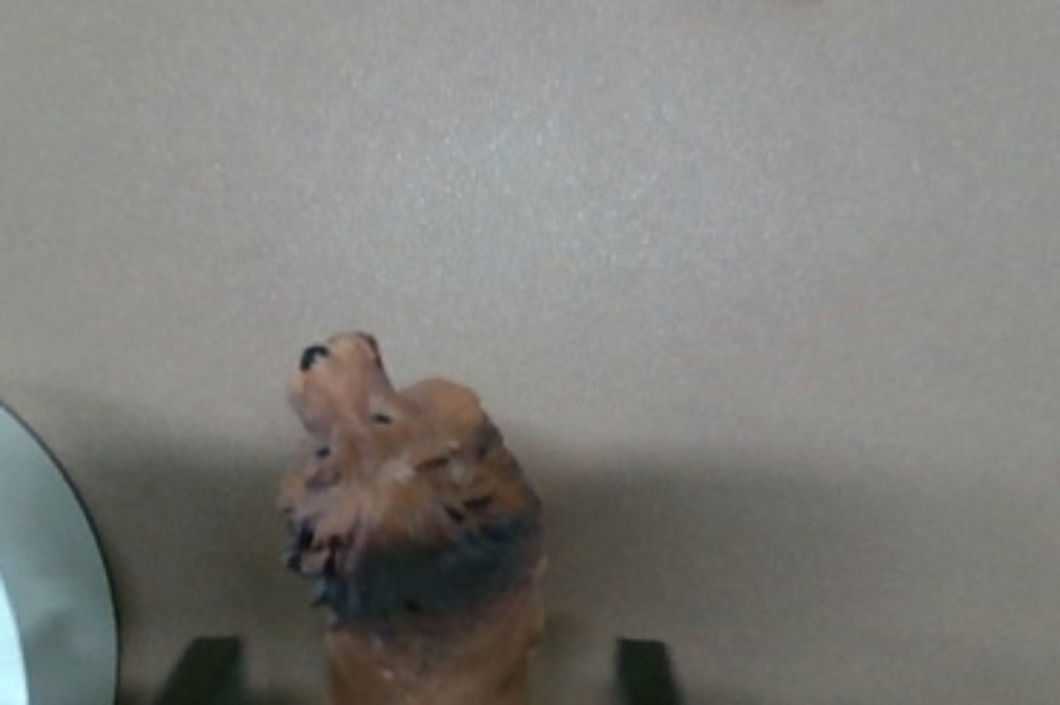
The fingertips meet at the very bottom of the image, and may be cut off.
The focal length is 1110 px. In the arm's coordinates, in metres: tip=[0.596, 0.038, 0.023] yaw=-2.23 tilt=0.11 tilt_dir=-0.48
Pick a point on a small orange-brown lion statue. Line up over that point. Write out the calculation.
Small orange-brown lion statue: pixel (413, 517)
Where the gripper would land: (426, 698)
Error right in the image ≈ 0.003 m
Error up in the image ≈ 0.034 m
Image right, in the arm's axes = (cos(yaw), sin(yaw)) = (cos(-2.23), sin(-2.23)) = (-0.612, -0.790)
Image up, in the arm's axes = (-sin(yaw), cos(yaw)) = (0.790, -0.612)
Move = error right × image right + error up × image up = 0.003 × (-0.612, -0.790) + 0.034 × (0.790, -0.612) = (0.025, -0.023) m
Goal = tip + move = (0.596, 0.038) + (0.025, -0.023) = (0.621, 0.015) m
Length of the move = √(0.025² + (-0.023)²) = 0.034 m
Lined up before the move (within 0.02 m)? 0.034 ≥ 0.02, so no
